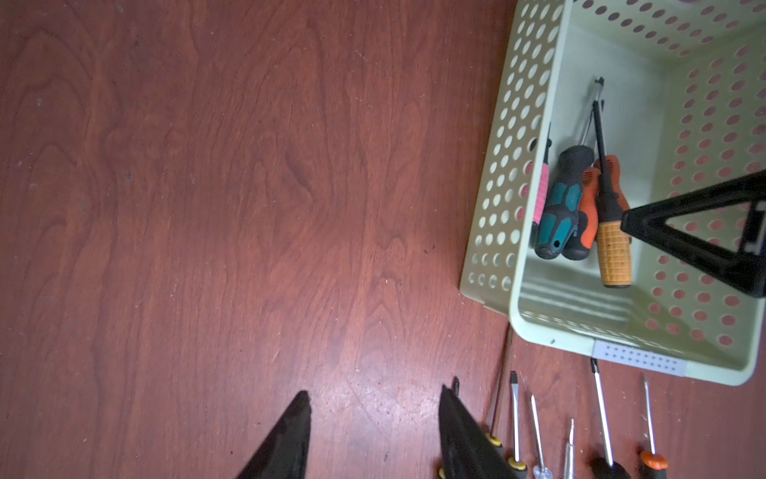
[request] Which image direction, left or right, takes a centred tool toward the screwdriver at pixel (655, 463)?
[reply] right
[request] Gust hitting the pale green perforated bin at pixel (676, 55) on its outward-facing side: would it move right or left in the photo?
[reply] left
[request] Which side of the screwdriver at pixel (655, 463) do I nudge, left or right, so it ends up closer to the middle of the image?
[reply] right
